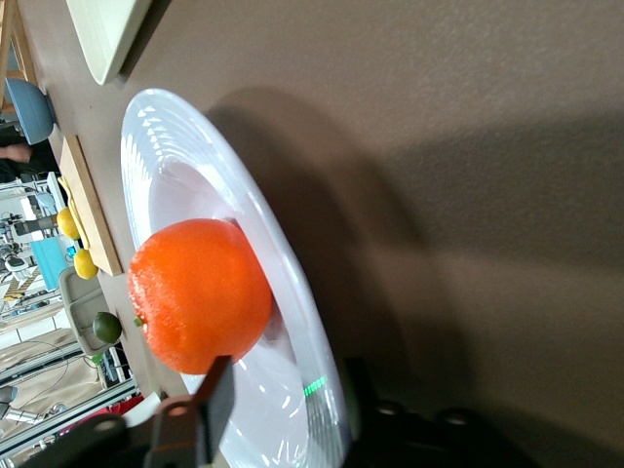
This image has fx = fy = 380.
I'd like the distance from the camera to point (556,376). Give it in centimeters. 9.0 cm
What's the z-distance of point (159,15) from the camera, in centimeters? 21.5 cm
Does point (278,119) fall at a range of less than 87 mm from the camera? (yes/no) no
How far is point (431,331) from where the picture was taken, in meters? 0.118 m
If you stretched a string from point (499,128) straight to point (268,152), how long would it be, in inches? 3.9 in
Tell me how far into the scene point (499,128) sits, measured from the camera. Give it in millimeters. 85 mm
